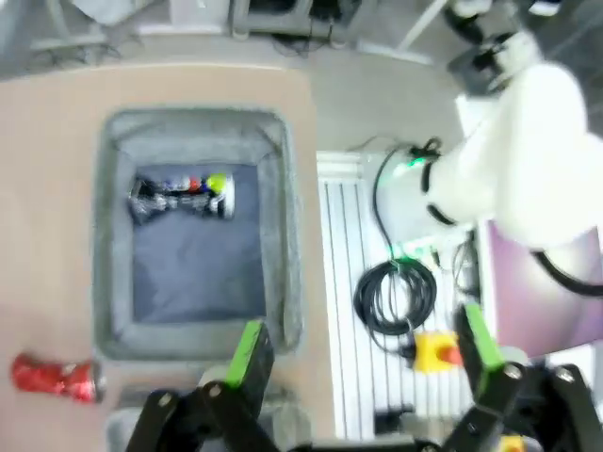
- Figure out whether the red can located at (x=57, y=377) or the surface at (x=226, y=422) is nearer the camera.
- The surface at (x=226, y=422).
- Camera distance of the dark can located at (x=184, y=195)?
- 37.4 cm.
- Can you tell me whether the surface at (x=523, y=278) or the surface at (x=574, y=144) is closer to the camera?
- The surface at (x=574, y=144).
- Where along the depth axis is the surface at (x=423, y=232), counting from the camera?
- 54.6 cm.
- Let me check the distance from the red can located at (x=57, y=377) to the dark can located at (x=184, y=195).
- 27.1 cm.
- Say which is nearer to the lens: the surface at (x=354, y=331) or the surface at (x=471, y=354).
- The surface at (x=471, y=354).
